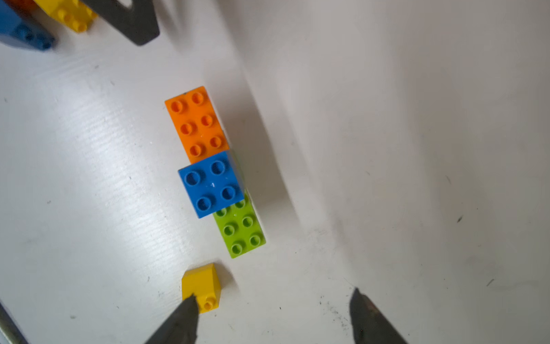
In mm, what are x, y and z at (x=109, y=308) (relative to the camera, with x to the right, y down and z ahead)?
(-175, 135, 232)

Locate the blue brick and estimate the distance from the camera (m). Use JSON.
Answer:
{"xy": [211, 183], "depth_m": 0.145}

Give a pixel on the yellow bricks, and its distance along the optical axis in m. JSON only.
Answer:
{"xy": [202, 286], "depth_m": 0.224}

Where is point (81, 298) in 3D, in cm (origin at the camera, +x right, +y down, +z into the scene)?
(-19.9, 12.2, 22.6)

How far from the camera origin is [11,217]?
209 mm

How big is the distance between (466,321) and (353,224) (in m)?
0.228

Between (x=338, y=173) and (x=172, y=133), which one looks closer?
(x=172, y=133)

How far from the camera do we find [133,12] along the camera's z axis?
12.2 cm

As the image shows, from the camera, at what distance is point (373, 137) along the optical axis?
0.883 feet

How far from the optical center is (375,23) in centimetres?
25.7

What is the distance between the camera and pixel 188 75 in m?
0.227

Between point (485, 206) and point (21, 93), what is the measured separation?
0.526 m

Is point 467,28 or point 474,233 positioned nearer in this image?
point 467,28

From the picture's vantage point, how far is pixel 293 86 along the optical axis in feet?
0.809

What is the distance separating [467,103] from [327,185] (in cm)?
19.8

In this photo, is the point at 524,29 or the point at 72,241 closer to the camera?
the point at 72,241

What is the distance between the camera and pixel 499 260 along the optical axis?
0.321 m

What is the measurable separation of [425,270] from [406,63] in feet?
0.793

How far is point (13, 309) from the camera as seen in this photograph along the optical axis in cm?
21.6
